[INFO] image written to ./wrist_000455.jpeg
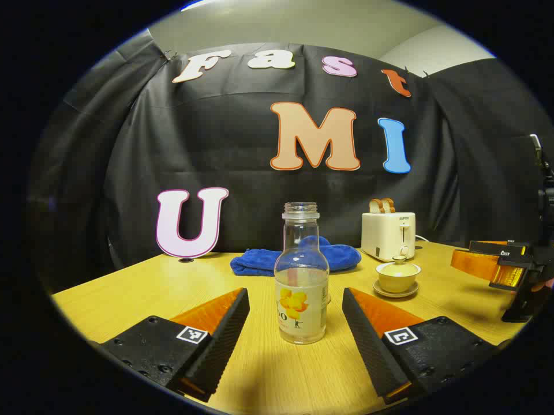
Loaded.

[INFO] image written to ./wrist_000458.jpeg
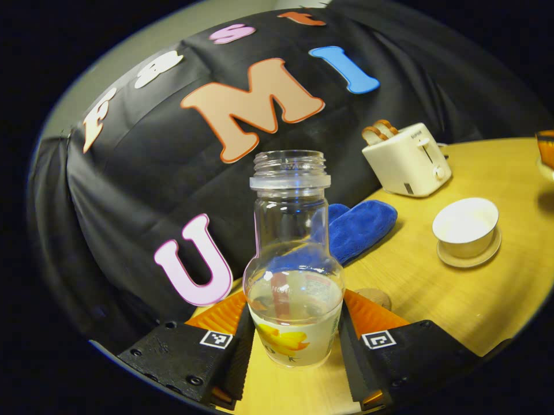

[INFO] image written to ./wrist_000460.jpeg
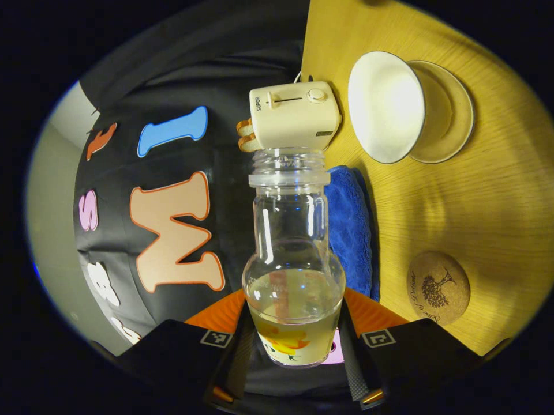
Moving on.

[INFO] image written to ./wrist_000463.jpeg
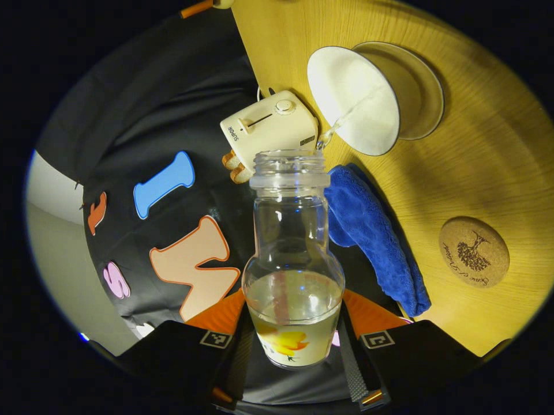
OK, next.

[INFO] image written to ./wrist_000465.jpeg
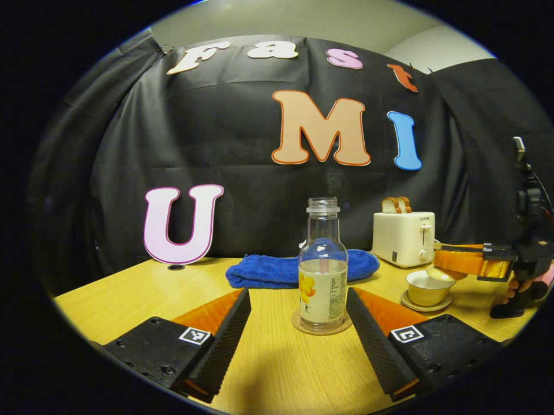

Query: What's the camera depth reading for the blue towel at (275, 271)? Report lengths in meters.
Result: around 0.367 metres
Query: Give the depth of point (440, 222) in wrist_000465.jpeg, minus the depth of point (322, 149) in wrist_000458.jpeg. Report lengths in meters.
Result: 0.074 metres
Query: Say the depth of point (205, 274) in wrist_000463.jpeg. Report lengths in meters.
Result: around 0.443 metres
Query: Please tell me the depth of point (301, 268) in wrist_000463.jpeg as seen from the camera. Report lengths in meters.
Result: around 0.086 metres
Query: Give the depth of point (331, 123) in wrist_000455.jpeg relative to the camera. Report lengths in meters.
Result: around 0.633 metres
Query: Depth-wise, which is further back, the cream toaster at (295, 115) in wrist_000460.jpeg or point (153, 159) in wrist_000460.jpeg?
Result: point (153, 159) in wrist_000460.jpeg
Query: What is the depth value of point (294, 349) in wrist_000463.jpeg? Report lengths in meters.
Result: around 0.082 metres
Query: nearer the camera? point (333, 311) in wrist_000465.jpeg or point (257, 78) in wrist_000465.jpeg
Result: point (333, 311) in wrist_000465.jpeg
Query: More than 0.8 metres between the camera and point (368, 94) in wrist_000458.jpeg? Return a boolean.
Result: false
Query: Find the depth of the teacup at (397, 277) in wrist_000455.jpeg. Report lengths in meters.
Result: around 0.225 metres
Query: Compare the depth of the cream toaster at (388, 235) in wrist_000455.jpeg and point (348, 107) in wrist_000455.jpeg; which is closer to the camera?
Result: the cream toaster at (388, 235) in wrist_000455.jpeg
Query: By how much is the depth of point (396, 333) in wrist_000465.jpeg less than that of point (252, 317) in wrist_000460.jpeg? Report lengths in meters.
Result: 0.047 metres
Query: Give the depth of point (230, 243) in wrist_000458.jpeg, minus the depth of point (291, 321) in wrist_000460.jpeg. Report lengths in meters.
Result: 0.461 metres
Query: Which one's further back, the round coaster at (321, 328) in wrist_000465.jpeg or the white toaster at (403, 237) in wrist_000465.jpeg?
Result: the white toaster
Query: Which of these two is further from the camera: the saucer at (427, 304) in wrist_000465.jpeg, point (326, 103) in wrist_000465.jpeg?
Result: point (326, 103) in wrist_000465.jpeg
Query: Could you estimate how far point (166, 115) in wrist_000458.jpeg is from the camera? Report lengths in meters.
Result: around 0.442 metres
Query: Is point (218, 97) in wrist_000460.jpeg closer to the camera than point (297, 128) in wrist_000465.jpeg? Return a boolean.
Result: true
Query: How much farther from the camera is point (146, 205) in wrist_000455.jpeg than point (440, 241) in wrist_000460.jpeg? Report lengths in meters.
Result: 0.523 metres
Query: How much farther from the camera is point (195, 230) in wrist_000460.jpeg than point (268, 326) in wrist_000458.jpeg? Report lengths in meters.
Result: 0.369 metres
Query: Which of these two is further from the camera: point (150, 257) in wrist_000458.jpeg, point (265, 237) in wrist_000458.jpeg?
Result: point (150, 257) in wrist_000458.jpeg
